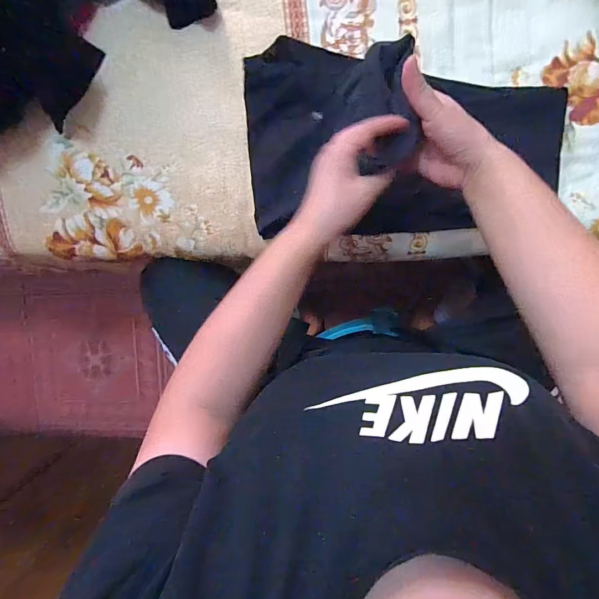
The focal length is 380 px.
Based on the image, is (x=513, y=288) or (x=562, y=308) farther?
(x=513, y=288)

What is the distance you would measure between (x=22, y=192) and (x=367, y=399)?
56.6cm

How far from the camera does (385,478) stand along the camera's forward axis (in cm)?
22.5

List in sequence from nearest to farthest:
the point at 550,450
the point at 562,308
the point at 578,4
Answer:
the point at 550,450 → the point at 562,308 → the point at 578,4

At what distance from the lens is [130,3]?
507 mm

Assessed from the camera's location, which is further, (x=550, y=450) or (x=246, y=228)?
(x=246, y=228)

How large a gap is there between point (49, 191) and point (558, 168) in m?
0.687

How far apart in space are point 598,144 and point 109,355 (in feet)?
3.897

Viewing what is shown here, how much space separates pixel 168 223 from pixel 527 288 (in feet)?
1.464

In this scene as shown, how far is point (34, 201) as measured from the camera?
1.770 feet

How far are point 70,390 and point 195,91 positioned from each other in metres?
1.012

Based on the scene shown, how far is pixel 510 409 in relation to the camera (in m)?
0.243

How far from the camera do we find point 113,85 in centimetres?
51.8

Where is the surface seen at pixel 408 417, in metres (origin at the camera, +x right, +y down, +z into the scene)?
(0.075, 0.081, 0.258)

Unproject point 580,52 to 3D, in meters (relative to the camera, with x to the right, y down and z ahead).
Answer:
(0.345, -0.304, 0.461)

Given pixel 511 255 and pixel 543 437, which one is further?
pixel 511 255

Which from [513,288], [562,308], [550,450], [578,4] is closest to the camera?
[550,450]

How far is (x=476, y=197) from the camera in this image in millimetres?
342

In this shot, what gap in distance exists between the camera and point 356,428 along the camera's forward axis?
9.84 inches

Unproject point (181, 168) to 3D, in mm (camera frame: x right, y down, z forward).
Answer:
(-164, -182, 519)

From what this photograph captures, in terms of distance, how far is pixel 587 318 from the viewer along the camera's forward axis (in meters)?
0.288

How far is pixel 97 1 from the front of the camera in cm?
50.2

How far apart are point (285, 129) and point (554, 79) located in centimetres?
34.1
